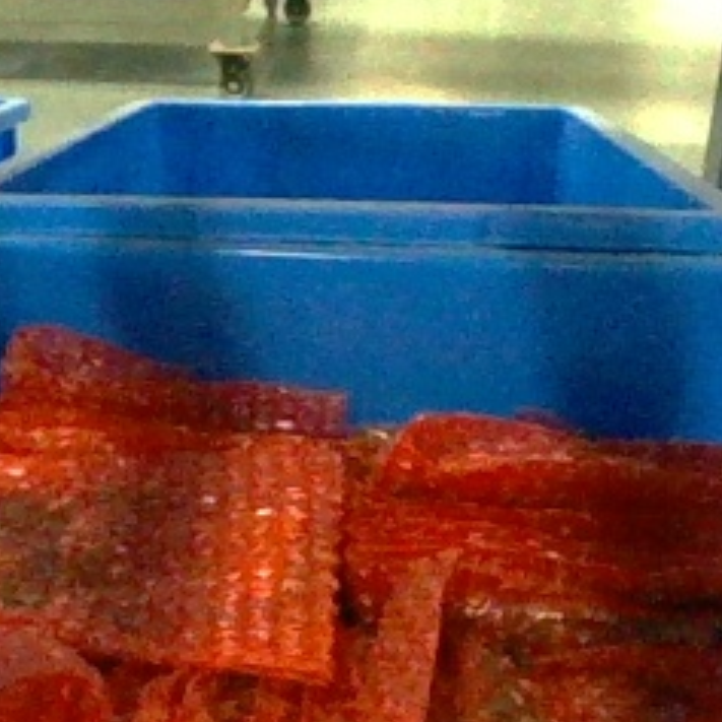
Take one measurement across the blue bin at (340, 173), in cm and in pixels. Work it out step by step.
Real span ≈ 34.7 cm
Edges: (2, 166), (696, 181)
Span in the image = √((696 − 2)² + (181 − 166)²) = 694 px
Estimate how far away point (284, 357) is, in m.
0.51
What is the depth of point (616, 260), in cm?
49.9
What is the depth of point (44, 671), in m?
0.31
